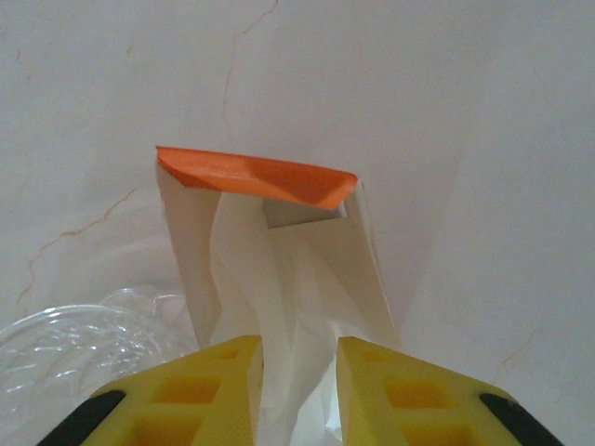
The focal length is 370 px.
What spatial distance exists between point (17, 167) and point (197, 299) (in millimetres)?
128

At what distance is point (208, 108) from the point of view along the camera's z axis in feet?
0.718

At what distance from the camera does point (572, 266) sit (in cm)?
24.2

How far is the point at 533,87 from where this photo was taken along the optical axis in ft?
0.791

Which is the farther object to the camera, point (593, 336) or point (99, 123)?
point (593, 336)

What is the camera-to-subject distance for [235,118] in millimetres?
220

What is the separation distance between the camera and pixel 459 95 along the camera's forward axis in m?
0.236

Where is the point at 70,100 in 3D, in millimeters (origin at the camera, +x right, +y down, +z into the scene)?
(-131, -71, 210)

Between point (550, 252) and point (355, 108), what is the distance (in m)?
0.161

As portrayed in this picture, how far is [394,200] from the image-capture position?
0.230 meters

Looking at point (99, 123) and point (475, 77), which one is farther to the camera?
point (475, 77)

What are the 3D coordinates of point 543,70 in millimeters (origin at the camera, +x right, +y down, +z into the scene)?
(166, -102, 242)

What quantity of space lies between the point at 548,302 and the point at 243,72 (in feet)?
0.811

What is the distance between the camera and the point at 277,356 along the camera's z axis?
221 mm

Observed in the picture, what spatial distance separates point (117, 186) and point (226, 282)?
3.36 inches

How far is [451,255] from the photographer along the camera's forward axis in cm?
23.4
